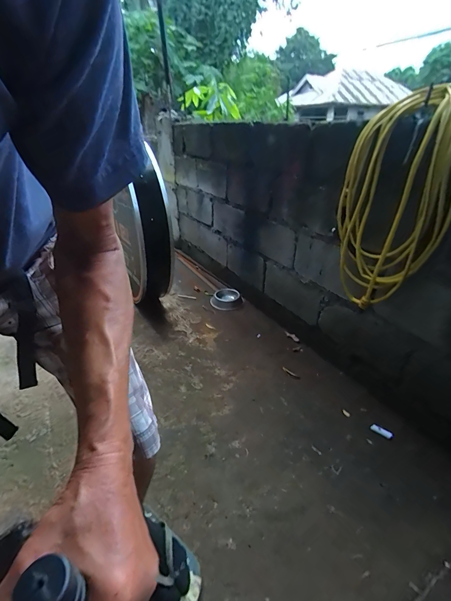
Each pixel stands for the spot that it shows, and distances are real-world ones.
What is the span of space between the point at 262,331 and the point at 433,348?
826 millimetres

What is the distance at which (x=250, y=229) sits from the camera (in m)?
1.706

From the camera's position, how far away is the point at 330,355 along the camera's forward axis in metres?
1.381

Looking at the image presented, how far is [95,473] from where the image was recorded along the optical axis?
9.02 inches

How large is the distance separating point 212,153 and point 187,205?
20.33 inches

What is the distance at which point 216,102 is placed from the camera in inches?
91.10

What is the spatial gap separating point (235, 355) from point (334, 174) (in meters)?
0.897

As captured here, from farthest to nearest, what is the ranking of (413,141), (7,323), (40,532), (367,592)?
1. (413,141)
2. (367,592)
3. (7,323)
4. (40,532)

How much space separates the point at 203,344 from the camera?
1552mm

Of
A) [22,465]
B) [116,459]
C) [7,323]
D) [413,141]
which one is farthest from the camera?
[22,465]

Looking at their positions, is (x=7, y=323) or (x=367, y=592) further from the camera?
(x=367, y=592)

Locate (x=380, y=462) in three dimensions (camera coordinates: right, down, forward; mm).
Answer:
(511, 535, 1011)

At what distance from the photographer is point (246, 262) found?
5.974ft

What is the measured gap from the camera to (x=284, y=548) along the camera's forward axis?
31.22 inches

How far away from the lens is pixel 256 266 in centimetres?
174.9

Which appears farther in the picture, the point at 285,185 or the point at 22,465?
the point at 285,185

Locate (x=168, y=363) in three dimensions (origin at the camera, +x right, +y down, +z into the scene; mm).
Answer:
(-263, 288, 1409)

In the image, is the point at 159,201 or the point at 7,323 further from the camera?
the point at 159,201

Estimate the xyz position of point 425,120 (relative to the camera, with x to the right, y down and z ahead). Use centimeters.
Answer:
(56.6, -50.9, 86.7)

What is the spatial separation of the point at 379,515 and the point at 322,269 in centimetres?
86.0

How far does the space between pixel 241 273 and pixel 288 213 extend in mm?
570

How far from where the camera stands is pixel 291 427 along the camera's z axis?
3.679ft

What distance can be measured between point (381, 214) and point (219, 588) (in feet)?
4.139
